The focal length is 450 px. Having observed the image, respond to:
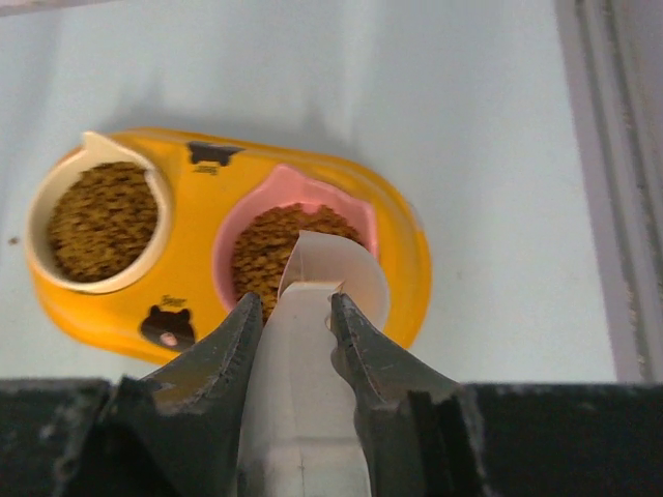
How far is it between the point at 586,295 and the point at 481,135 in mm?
157

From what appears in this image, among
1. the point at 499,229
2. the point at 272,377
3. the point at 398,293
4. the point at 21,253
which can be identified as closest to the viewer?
the point at 272,377

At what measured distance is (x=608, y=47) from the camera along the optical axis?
1.373ft

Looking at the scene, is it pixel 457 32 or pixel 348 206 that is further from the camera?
pixel 457 32

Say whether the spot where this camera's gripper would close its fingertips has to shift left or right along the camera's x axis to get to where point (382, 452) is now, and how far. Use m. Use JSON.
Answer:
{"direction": "right", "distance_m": 0.019}

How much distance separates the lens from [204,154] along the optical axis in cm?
37.0

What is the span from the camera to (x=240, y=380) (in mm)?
90

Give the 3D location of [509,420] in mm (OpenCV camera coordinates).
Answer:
(13, 13, 34)

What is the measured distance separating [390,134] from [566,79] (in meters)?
0.16

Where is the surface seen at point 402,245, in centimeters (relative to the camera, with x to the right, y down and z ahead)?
(5.5, -0.2, 35.7)

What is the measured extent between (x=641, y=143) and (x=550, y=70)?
0.321 ft

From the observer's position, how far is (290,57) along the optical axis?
440 mm

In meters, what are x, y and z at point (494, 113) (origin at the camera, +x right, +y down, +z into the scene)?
(0.143, -0.119, 0.404)

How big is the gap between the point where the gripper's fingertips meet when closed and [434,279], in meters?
0.24

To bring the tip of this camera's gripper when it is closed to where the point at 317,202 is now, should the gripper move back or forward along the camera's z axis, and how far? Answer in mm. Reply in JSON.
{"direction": "forward", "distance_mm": 219}

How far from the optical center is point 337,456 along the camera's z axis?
3.20 inches

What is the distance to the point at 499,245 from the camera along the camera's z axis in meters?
0.37

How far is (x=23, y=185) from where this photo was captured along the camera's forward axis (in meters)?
0.43

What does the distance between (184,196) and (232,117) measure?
110 millimetres

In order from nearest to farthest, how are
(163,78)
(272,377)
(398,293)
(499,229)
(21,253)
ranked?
(272,377)
(398,293)
(499,229)
(21,253)
(163,78)

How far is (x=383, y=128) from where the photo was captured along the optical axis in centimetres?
41.0

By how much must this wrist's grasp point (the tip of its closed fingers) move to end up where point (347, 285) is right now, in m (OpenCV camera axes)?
(0.018, -0.005, 0.015)

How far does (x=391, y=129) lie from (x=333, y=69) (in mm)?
87

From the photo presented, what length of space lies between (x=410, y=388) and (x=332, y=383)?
2.9 cm

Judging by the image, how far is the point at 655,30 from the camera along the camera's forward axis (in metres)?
0.40

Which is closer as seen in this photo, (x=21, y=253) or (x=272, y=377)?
(x=272, y=377)

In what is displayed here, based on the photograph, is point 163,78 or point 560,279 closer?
point 560,279
